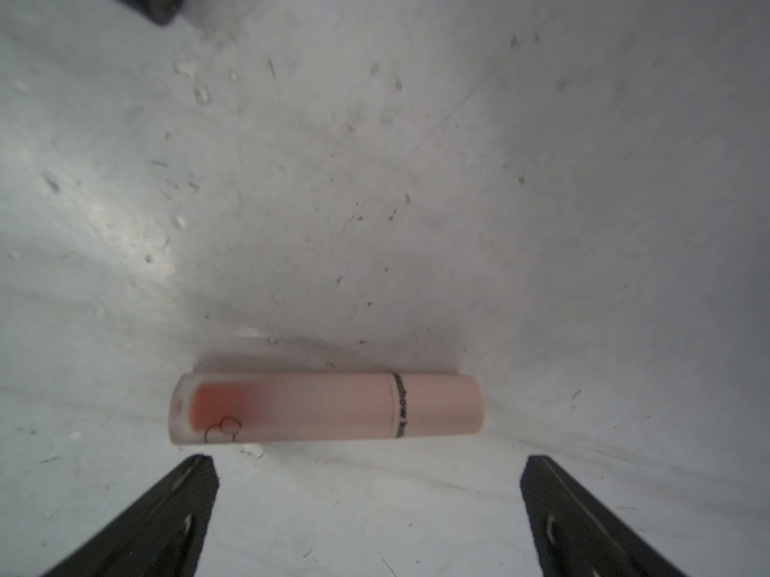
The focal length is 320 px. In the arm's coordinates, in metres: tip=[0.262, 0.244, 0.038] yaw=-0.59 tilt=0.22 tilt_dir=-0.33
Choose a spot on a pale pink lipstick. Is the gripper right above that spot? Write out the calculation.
Pale pink lipstick: pixel (328, 407)
Spot straight below the gripper: (358, 414)
Offset right in the image ~ -0.011 m
Offset up in the image ~ 0.018 m
Image right, in the arm's axes = (cos(yaw), sin(yaw)) = (cos(-0.59), sin(-0.59)) = (0.831, -0.556)
Image up, in the arm's axes = (-sin(yaw), cos(yaw)) = (0.556, 0.831)
Move = offset right * image right + offset up * image up = -0.011 * (0.831, -0.556) + 0.018 * (0.556, 0.831) = (0.001, 0.021) m
Goal = tip + move = (0.262, 0.244) + (0.001, 0.021) = (0.263, 0.265) m
Length of the move = sqrt(0.001**2 + 0.021**2) = 0.021 m
Lined up (within 0.02 m)? 0.021 >= 0.02, so no
